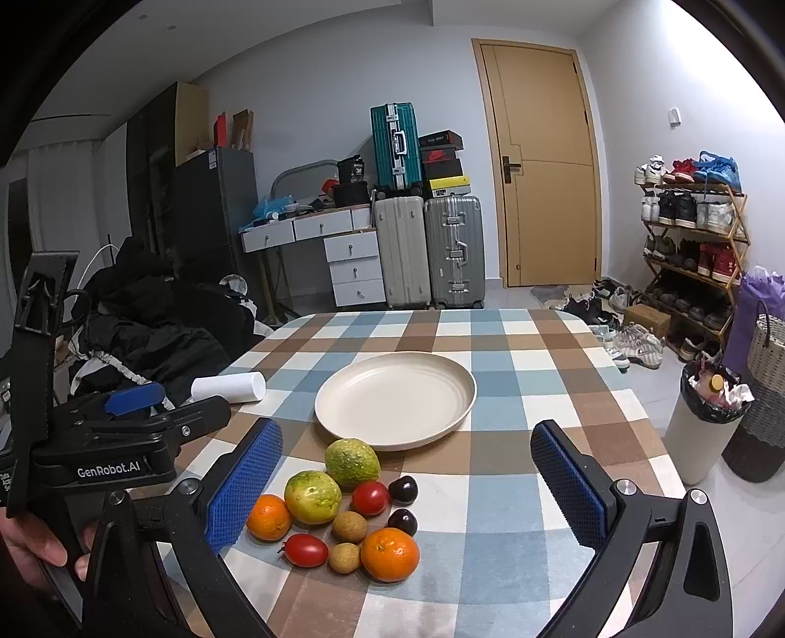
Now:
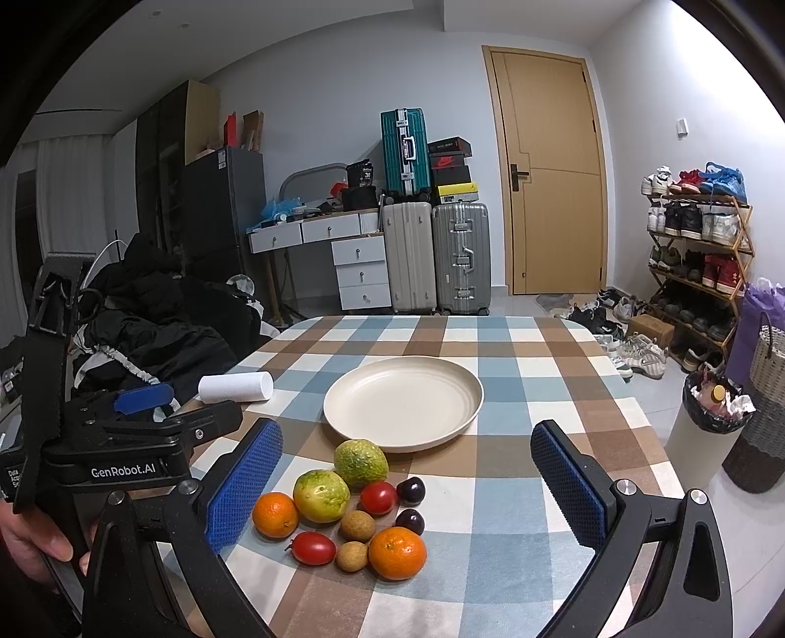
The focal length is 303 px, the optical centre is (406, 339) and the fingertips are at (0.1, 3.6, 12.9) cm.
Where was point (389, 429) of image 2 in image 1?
[381, 427]
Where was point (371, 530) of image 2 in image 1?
[363, 531]
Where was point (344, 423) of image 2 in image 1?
[336, 422]
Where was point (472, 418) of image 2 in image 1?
[465, 414]
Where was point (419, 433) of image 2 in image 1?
[411, 431]
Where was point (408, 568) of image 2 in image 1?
[400, 570]
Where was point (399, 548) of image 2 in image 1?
[390, 549]
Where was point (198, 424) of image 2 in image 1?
[185, 420]
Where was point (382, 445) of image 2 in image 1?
[373, 444]
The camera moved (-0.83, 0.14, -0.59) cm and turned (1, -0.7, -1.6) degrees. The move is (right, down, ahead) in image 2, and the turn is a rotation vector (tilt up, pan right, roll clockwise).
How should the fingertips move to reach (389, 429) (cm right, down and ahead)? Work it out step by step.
Match in image 1: (381, 427)
Lens distortion: small
With the camera's turn undone = (381, 427) rotated by (-1, 0.7, 1.6) degrees = (382, 432)
Shift in x = 382 - 389 = -7 px, too small to triangulate
Depth ~ 36.2 cm
Right of the camera ~ -2.0 cm
Down from the camera ~ 11.1 cm
Offset = (right, down, depth) - fingertips = (-2.0, 11.1, 36.2) - (0.1, 3.6, 12.9) = (-2.1, 7.5, 23.3) cm
If I closed now, would that point be between the fingertips? no
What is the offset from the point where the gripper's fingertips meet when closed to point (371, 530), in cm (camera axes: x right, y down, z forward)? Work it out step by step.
Match in image 1: (363, 531)
Lens distortion: too large to triangulate
Depth ~ 21.3 cm
Right of the camera ~ -2.9 cm
Down from the camera ~ 15.8 cm
Offset = (right, down, depth) - fingertips = (-2.9, 15.8, 21.3) - (0.1, 3.6, 12.9) = (-3.0, 12.2, 8.4) cm
If I closed now, would that point be between the fingertips? no
